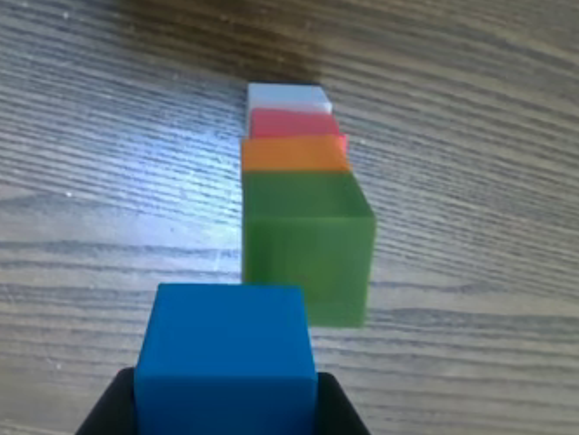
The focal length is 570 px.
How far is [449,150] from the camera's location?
217 mm

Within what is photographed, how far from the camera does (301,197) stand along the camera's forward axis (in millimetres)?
119

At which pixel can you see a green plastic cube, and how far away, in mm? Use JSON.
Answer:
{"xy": [306, 260], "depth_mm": 114}

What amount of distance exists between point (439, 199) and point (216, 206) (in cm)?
8.5

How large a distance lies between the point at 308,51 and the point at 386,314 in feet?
0.371

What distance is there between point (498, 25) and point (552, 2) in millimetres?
18

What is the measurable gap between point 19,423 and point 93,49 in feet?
0.578

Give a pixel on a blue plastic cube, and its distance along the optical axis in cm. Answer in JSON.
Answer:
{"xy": [225, 352], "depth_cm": 8.4}

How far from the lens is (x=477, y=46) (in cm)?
20.3

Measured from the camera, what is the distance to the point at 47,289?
0.225m

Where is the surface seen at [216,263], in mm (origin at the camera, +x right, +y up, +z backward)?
(-30, -19, -227)

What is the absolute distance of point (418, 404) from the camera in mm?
265

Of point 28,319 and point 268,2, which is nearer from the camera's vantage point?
point 268,2

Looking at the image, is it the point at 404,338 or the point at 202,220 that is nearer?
the point at 202,220

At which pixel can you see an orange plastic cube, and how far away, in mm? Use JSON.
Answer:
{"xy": [296, 155], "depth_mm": 142}

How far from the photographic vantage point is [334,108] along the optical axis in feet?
0.679

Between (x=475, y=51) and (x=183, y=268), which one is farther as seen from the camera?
(x=183, y=268)

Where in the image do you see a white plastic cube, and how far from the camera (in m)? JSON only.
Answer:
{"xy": [289, 96], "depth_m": 0.187}

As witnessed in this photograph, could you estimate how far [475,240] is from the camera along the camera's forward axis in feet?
0.768

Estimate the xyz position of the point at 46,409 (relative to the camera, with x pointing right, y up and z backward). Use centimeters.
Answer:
(-11.2, -8.9, -25.0)

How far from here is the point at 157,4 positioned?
0.186 metres
